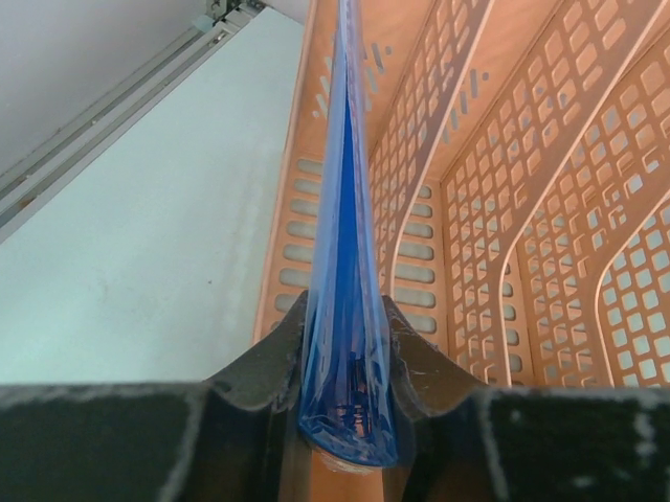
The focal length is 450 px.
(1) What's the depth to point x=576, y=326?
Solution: Point x=576, y=326 sits about 34.2 centimetres away.
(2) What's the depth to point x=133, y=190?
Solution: Point x=133, y=190 sits about 38.6 centimetres away.
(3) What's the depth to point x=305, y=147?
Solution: Point x=305, y=147 sits about 42.1 centimetres away.
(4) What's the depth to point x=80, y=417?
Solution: Point x=80, y=417 sits about 3.4 centimetres away.
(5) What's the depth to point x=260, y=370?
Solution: Point x=260, y=370 sits about 8.7 centimetres away.
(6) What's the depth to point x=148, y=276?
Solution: Point x=148, y=276 sits about 35.4 centimetres away.
